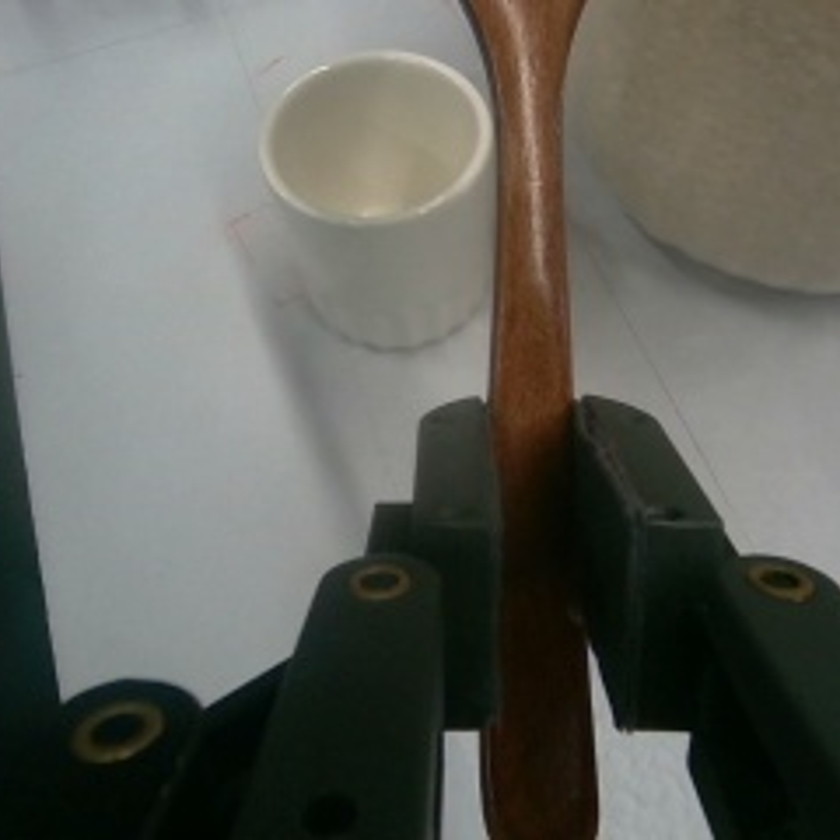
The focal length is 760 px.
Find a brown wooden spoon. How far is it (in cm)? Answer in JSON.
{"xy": [540, 792], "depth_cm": 8.9}
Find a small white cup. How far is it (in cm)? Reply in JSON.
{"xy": [376, 145], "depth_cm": 24.0}
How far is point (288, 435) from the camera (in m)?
0.24
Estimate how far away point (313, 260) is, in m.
0.21
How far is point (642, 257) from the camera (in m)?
0.26
